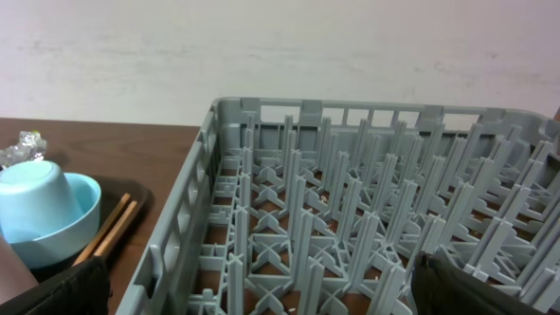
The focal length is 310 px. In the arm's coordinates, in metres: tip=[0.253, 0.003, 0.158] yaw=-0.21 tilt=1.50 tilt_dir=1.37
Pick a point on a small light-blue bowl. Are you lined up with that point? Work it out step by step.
Small light-blue bowl: pixel (45, 250)
Spot straight below the gripper: below the image
Gap right in the image ≈ -0.192 m
Gap up in the image ≈ 0.140 m
Image right, in the arm's axes = (cos(yaw), sin(yaw)) = (cos(-0.21), sin(-0.21)) = (0.978, -0.208)
Image up, in the arm's axes = (-sin(yaw), cos(yaw)) = (0.208, 0.978)
Move = gap right × image right + gap up × image up = -0.192 × (0.978, -0.208) + 0.140 × (0.208, 0.978) = (-0.159, 0.177) m
Goal = tip + move = (0.253, 0.003) + (-0.159, 0.177) = (0.094, 0.180) m
Length of the move = √((-0.159)² + 0.177²) = 0.238 m
Lined up (within 0.02 m)? 0.238 ≥ 0.02, so no
